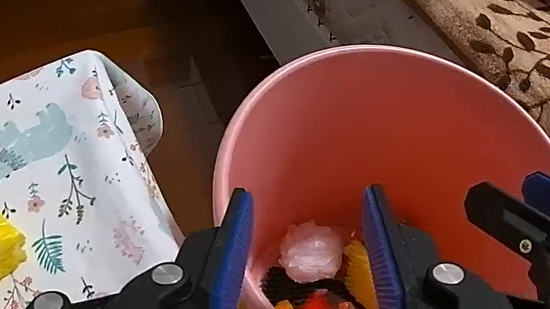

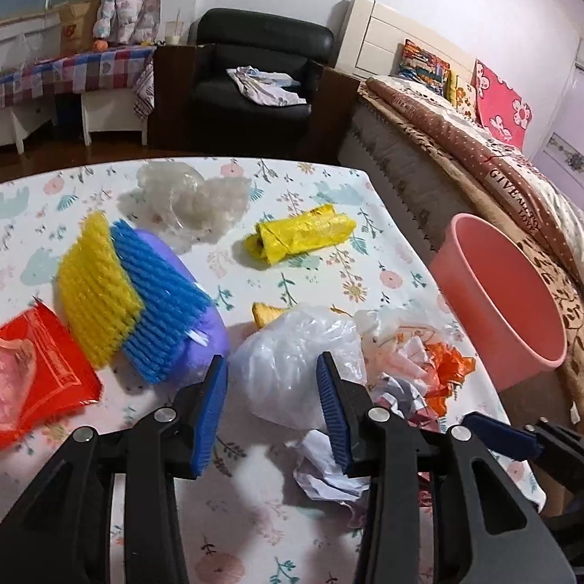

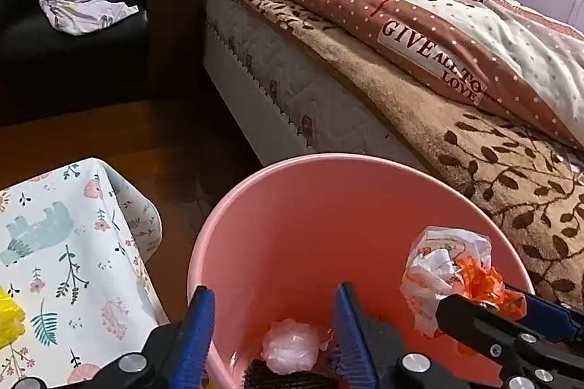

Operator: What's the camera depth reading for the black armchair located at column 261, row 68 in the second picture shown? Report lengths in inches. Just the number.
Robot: 47.0
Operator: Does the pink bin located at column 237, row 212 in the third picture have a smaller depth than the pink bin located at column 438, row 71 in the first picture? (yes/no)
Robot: Yes
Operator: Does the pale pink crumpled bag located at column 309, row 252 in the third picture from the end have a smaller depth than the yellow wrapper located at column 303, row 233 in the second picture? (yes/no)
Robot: No
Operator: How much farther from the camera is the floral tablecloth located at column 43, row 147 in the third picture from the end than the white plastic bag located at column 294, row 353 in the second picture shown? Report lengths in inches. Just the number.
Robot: 3.6
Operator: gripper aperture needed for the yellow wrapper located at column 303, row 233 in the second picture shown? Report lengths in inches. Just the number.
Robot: 1.2
